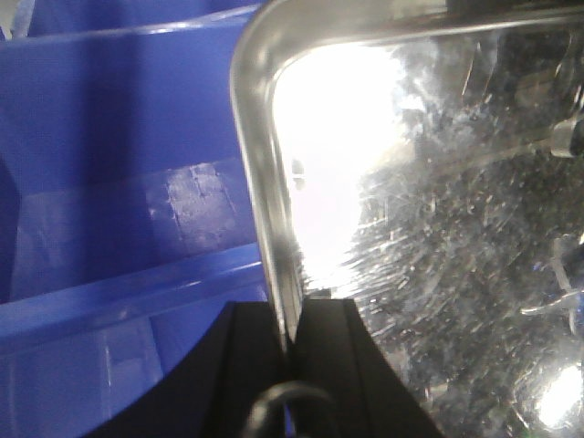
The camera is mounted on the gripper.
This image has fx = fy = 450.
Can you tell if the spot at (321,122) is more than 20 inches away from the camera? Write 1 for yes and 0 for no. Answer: 0
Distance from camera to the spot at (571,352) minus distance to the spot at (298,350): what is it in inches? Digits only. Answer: 4.3
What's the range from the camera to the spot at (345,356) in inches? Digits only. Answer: 3.5
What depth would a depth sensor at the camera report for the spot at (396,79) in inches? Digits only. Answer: 6.5
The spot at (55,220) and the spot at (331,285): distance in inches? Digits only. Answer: 16.6
